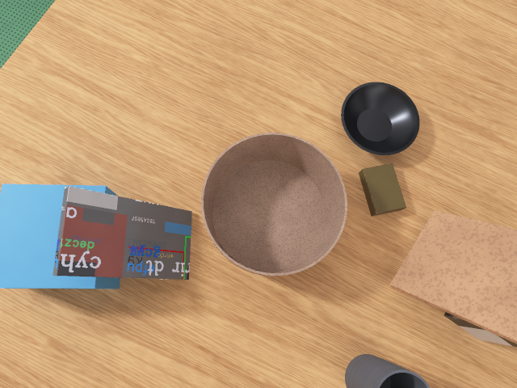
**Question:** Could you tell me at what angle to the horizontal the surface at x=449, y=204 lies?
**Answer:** approx. 0°

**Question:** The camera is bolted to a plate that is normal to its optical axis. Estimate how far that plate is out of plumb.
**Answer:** approx. 75°

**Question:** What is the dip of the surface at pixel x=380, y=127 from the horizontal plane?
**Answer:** approx. 0°

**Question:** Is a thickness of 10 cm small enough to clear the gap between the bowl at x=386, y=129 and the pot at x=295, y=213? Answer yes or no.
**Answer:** no

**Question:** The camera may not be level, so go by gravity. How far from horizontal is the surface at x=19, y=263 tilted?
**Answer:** approx. 0°

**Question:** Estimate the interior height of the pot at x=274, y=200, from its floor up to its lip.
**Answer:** approx. 7 cm

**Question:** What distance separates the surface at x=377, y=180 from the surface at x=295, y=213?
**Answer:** approx. 11 cm

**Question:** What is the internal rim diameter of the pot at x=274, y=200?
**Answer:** approx. 15 cm

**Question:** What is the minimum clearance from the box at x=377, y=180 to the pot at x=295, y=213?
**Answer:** approx. 5 cm

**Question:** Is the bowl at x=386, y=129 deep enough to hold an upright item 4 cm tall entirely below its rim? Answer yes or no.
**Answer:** no

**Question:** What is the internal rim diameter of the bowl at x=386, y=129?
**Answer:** approx. 9 cm

